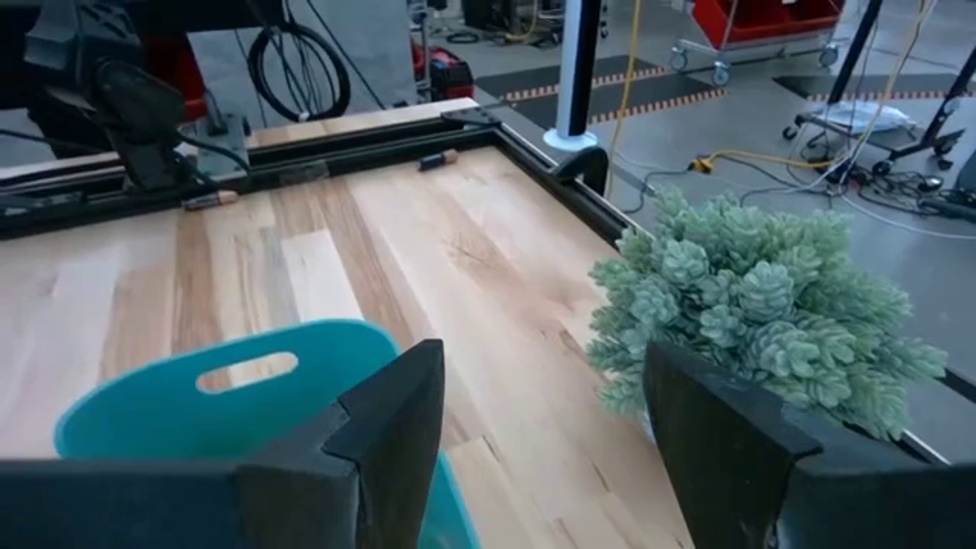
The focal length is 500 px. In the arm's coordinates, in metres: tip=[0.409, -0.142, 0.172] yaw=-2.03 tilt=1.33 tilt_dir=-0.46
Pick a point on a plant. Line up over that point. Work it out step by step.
Plant: pixel (737, 284)
Spot straight below the gripper: below the image
Offset right in the image ≈ 0.095 m
Offset up in the image ≈ 0.096 m
Image right, in the arm's axes = (cos(yaw), sin(yaw)) = (cos(-2.03), sin(-2.03)) = (-0.443, -0.896)
Image up, in the arm's axes = (-sin(yaw), cos(yaw)) = (0.896, -0.443)
Move = offset right · image right + offset up · image up = 0.095 · (-0.443, -0.896) + 0.096 · (0.896, -0.443) = (0.044, -0.128) m
Goal = tip + move = (0.409, -0.142) + (0.044, -0.128) = (0.453, -0.270) m
Length of the move = √(0.044² + (-0.128)²) = 0.135 m
Already lined up (within 0.02 m)? 0.135 ≥ 0.02, so no
